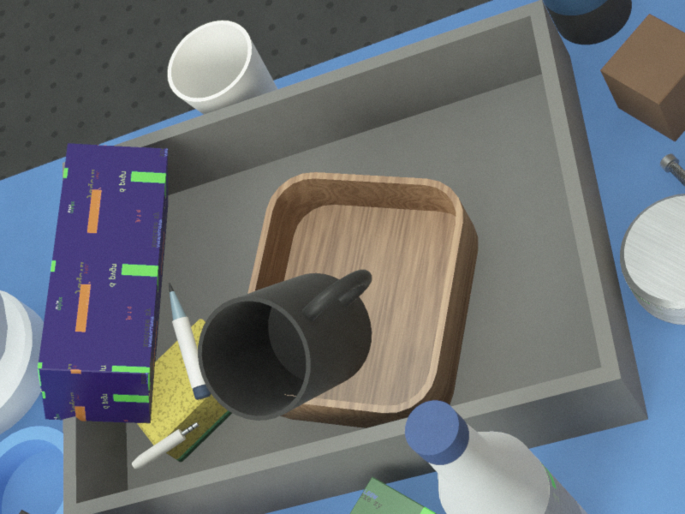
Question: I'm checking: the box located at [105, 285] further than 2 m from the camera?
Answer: no

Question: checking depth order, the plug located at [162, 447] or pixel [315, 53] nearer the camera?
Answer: the plug located at [162, 447]

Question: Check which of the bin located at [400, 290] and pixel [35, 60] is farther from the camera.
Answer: pixel [35, 60]

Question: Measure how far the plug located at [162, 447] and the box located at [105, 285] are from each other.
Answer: about 0.123 m

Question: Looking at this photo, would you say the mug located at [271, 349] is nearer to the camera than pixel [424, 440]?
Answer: no

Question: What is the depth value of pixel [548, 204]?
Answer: about 1.068 m

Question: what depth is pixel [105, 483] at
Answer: about 1.078 m

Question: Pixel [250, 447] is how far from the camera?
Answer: about 1.080 m

